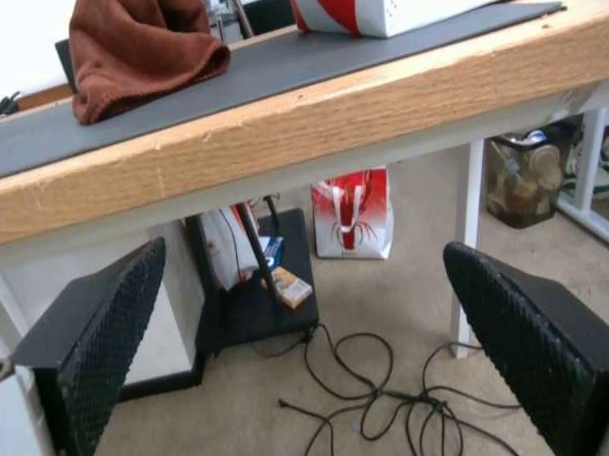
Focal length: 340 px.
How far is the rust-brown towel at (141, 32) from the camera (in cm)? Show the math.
Actual size ≈ 12.5 cm
Endpoints: (72, 60), (204, 8)
Size in pixels = √((204 − 72)² + (60 − 8)²) = 142 px
Distance = focal length × actual size ÷ size in pixels = 340 × 12.5 ÷ 142 = 29.9 cm
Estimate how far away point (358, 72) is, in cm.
18.3
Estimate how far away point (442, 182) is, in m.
1.70
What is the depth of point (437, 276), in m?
1.25
